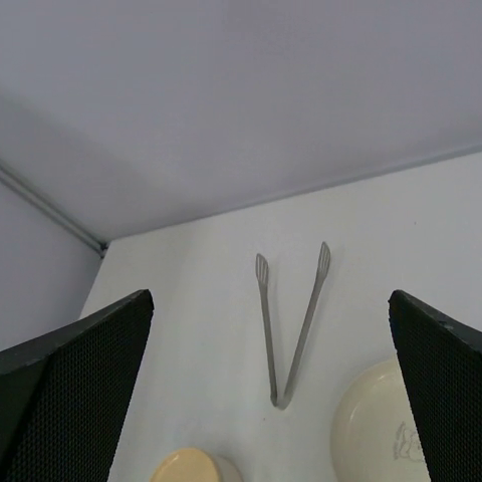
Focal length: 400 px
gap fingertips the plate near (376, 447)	42.1 centimetres
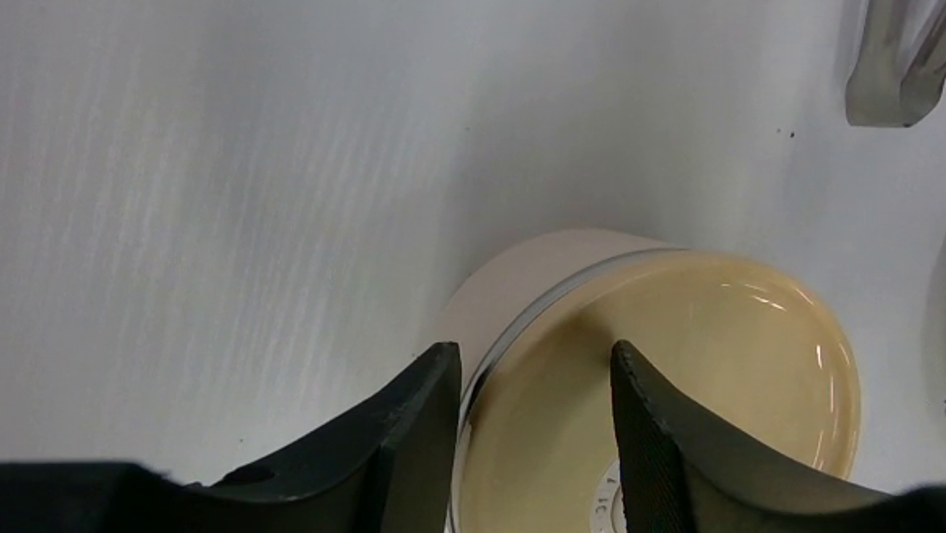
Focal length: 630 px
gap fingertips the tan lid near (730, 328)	5.1 centimetres
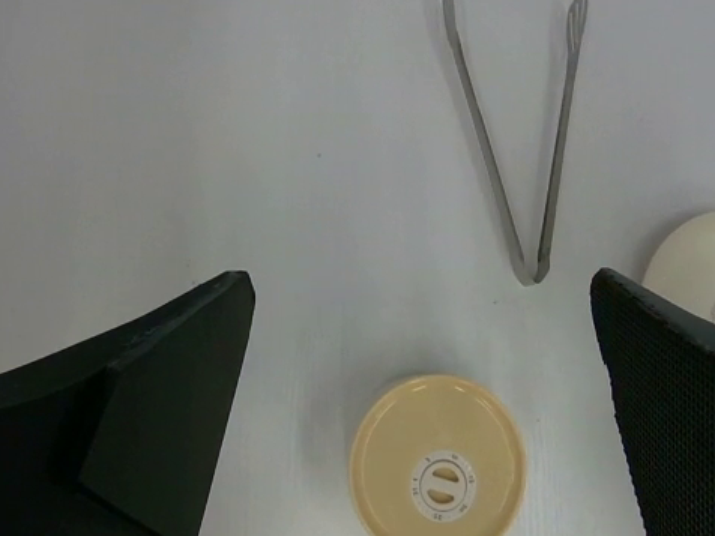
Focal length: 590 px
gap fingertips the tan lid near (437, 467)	26.7 centimetres
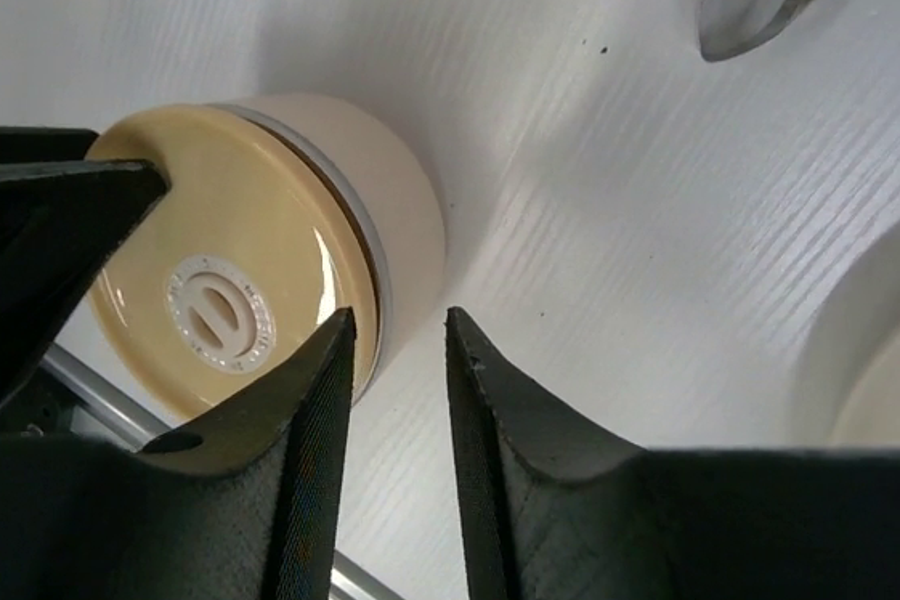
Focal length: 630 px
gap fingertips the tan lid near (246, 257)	6.2 centimetres
